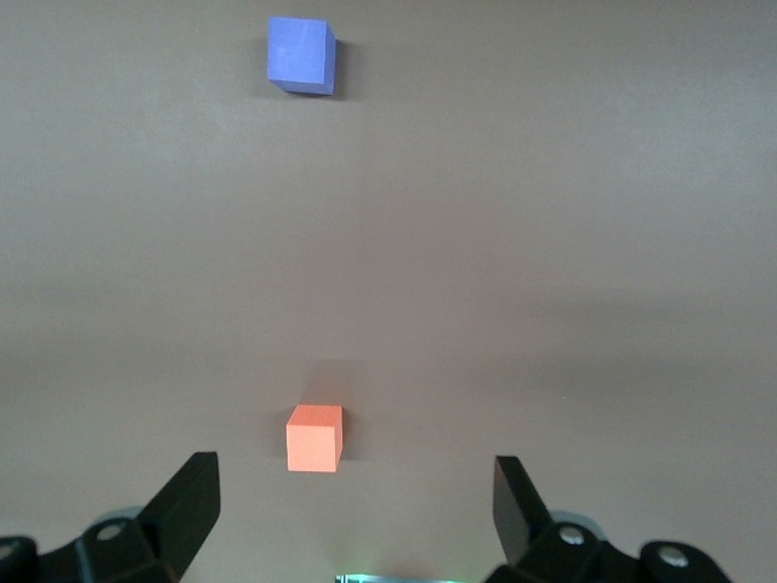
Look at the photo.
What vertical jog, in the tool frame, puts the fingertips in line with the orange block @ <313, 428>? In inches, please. The gripper should go 6.0 in down.
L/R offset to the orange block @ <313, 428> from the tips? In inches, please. Best guess: 3.2 in left.
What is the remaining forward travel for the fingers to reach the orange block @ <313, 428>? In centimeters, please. 39.7 cm more.
